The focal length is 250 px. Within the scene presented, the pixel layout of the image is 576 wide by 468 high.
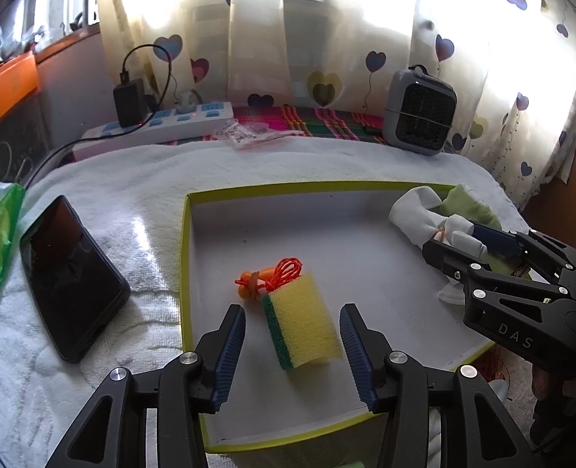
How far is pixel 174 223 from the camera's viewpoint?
0.177 m

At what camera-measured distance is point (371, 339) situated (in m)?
0.084

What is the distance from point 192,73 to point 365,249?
37.4 cm

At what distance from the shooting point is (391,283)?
16.4cm

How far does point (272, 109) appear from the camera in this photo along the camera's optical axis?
39.7cm

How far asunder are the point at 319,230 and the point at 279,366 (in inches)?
4.15

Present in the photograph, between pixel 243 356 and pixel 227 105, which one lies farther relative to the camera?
pixel 227 105

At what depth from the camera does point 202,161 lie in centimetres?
24.0

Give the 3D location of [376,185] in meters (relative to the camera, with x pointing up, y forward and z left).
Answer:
(0.041, 0.192, -0.073)

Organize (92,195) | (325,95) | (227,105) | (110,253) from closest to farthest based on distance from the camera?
1. (110,253)
2. (92,195)
3. (227,105)
4. (325,95)

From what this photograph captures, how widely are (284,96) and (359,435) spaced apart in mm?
463

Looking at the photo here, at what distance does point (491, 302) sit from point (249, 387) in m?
0.129

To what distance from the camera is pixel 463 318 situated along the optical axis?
147 mm

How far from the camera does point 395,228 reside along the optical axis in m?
0.201

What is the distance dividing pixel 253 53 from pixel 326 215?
0.301 metres

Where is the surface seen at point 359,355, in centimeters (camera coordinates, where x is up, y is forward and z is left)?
(-4.4, 8.0, -2.6)

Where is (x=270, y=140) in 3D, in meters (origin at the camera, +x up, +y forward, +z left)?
(0.112, 0.280, 0.021)

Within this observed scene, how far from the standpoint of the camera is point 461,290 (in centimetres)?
14.9

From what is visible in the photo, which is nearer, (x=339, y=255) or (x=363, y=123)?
(x=339, y=255)

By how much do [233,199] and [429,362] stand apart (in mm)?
172

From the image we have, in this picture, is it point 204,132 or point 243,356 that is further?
point 204,132

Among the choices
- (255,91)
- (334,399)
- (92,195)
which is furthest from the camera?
(255,91)

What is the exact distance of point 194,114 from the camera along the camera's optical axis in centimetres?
30.6
